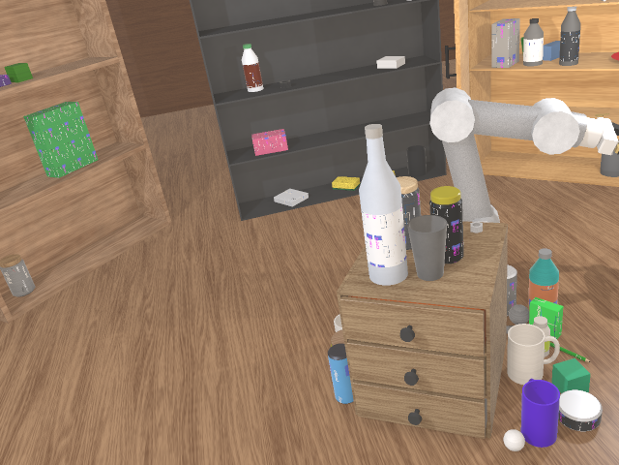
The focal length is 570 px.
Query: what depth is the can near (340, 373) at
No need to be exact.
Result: 48 inches
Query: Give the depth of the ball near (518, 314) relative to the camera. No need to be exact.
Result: 54 inches
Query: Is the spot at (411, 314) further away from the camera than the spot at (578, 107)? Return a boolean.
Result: false
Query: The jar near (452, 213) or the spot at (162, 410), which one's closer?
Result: the jar near (452, 213)
